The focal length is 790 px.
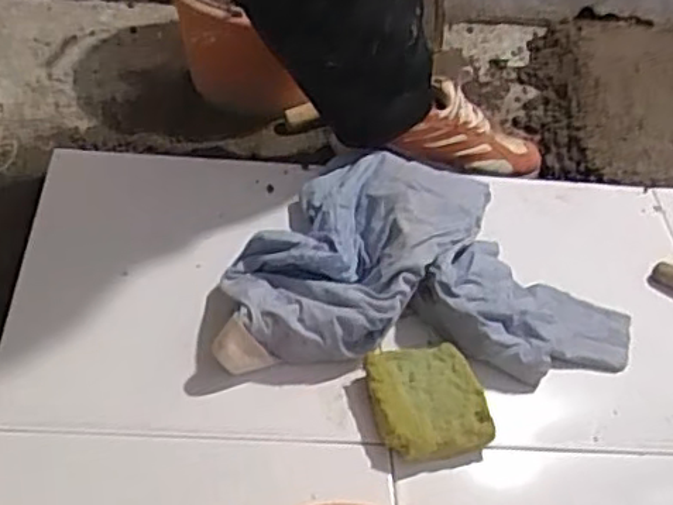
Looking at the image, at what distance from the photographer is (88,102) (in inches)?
46.26

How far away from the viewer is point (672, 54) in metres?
1.376

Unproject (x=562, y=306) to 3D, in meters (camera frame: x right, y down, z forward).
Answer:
(0.265, 0.064, 0.945)

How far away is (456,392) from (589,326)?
217mm

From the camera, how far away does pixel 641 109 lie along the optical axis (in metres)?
1.249

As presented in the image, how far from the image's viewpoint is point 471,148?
1106 millimetres

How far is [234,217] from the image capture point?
978 mm

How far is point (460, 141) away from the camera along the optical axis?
1111 millimetres

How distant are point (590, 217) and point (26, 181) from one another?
0.757 m

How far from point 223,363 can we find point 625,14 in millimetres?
1027

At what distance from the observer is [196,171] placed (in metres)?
1.044

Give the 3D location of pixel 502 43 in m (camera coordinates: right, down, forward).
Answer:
(0.290, -0.366, 1.401)

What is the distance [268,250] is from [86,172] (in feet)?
0.983

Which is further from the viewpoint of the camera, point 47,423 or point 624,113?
point 624,113

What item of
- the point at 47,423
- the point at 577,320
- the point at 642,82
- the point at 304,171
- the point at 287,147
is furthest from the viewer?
the point at 642,82

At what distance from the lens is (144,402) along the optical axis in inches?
31.06

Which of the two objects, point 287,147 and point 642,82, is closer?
point 287,147

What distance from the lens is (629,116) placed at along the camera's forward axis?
1.231 m

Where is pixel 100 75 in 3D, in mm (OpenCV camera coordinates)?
(-361, -271, 1194)

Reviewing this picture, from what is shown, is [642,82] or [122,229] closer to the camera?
[122,229]

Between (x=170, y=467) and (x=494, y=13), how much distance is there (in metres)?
1.030

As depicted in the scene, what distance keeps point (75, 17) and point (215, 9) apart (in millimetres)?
394

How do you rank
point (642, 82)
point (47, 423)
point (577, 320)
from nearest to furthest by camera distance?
1. point (47, 423)
2. point (577, 320)
3. point (642, 82)
